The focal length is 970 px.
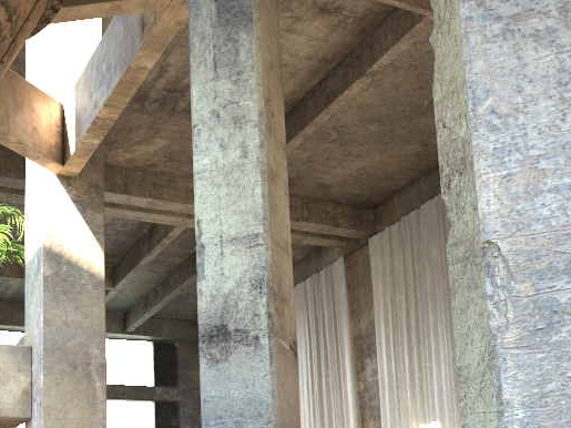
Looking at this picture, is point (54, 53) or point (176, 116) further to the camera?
point (176, 116)

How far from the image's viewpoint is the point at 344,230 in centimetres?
2059

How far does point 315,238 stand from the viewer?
21014 mm

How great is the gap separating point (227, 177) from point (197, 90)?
17.2 inches

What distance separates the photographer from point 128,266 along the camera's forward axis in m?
22.7

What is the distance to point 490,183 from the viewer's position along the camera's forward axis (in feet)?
7.90

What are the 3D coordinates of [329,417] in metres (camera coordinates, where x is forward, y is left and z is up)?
(21.22, -0.96, -4.47)

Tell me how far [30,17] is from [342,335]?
1624 cm

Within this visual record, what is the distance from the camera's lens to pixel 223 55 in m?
4.38

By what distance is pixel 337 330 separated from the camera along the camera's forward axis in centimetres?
2154

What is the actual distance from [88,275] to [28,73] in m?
2.49

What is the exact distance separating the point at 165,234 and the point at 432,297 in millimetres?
5841

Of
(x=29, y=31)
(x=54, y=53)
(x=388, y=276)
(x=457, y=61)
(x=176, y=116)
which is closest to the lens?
(x=457, y=61)

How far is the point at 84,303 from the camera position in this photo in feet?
31.8

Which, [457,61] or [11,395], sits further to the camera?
[11,395]

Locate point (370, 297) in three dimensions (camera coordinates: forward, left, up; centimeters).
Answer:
(2067, -181, -176)

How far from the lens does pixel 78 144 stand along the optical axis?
9.47 metres

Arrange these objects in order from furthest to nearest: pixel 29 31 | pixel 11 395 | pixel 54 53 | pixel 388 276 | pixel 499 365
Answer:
pixel 388 276
pixel 54 53
pixel 11 395
pixel 29 31
pixel 499 365

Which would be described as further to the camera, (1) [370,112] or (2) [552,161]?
(1) [370,112]

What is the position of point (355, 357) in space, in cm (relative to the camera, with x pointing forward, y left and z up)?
(2091, -150, -308)

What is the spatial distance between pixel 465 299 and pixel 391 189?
1649cm

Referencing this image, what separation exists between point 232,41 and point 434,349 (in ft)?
46.9

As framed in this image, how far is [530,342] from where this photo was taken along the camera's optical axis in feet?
7.35
